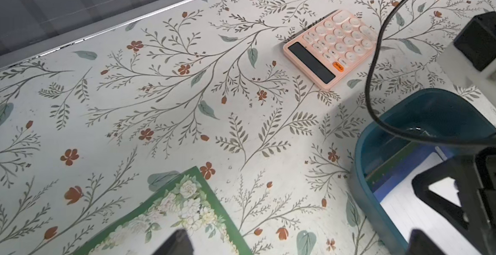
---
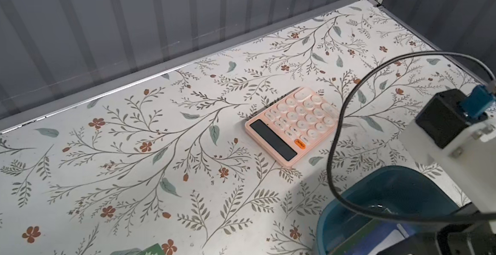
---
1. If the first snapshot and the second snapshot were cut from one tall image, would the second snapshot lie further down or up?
Up
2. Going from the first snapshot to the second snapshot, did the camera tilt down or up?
Up
